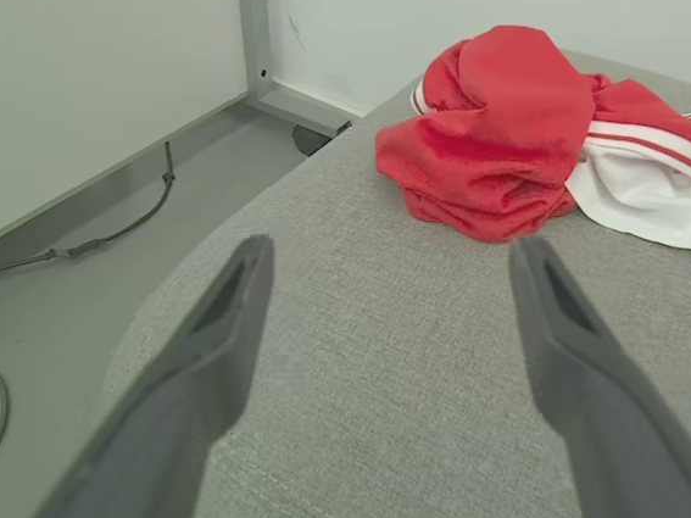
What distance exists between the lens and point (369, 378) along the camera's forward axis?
0.904 feet

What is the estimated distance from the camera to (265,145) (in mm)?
1043

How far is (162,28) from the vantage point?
30.47 inches

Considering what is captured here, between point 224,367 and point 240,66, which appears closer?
point 224,367

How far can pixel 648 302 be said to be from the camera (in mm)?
293

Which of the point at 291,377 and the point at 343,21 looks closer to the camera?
the point at 291,377

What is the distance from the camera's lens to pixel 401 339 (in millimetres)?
288

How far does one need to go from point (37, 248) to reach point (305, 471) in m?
0.73

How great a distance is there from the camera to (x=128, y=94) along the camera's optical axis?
781mm

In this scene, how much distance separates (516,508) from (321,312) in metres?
0.12

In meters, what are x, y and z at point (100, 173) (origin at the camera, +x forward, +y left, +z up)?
(0.800, 0.324, 0.114)

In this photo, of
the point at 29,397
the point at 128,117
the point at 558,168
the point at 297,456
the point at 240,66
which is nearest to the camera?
the point at 297,456

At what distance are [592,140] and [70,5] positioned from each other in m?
0.61

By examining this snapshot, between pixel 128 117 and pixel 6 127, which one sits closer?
pixel 6 127

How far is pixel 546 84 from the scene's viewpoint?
31.7cm

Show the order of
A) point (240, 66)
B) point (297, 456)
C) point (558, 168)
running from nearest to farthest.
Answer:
point (297, 456)
point (558, 168)
point (240, 66)

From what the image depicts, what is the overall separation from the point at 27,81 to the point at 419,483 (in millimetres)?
637

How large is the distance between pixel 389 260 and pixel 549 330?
0.24 metres

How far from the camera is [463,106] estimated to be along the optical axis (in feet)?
1.07

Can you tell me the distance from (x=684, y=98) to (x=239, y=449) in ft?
1.37

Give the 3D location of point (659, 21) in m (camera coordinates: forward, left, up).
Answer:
(0.602, -0.343, 0.258)

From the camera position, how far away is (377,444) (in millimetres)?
257

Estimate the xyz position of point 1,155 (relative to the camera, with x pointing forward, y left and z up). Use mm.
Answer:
(682, 388, 118)
